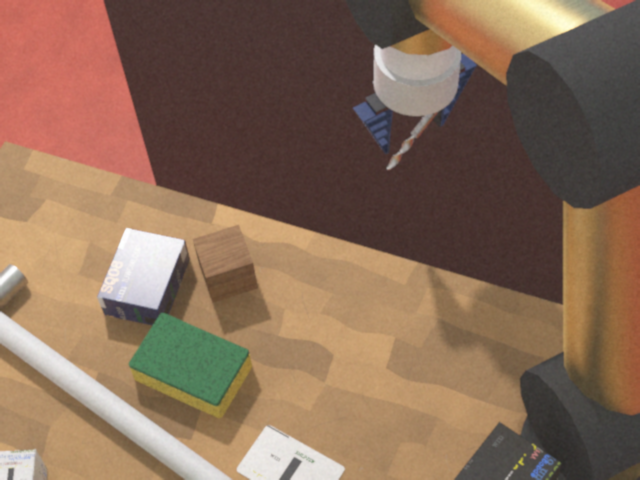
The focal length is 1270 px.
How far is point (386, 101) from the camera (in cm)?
114.5
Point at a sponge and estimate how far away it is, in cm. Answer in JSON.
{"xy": [191, 365], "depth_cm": 119.2}
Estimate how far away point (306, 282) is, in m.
1.273
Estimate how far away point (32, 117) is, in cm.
220.9
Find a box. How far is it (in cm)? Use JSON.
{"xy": [143, 277], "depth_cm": 124.4}
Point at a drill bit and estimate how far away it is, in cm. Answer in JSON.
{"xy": [409, 142], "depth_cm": 124.0}
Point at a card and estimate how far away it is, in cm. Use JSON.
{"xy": [286, 460], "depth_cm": 116.8}
